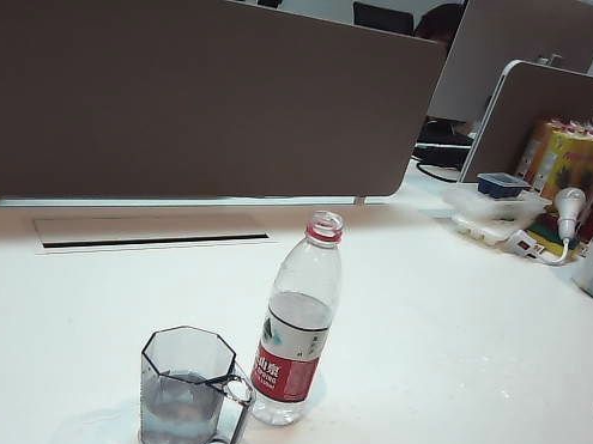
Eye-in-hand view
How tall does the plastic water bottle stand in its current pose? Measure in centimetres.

22.3

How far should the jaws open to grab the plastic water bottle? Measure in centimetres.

5.9

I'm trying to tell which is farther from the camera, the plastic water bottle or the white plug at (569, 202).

white plug

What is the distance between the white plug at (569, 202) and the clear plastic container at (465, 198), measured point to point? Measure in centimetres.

26.6

